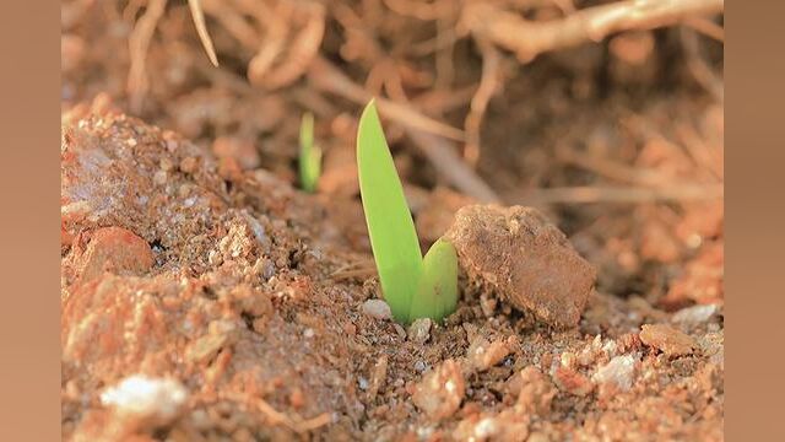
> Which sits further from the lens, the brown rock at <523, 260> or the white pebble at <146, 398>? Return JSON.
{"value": "brown rock"}
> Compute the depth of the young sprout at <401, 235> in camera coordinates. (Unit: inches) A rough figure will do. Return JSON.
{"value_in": 10}
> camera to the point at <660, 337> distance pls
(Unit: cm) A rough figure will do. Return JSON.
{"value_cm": 25}
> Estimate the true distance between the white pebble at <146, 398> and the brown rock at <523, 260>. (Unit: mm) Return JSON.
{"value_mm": 80}
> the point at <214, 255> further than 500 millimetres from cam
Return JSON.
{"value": false}
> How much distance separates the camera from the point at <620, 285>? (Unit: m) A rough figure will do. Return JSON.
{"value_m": 0.35}
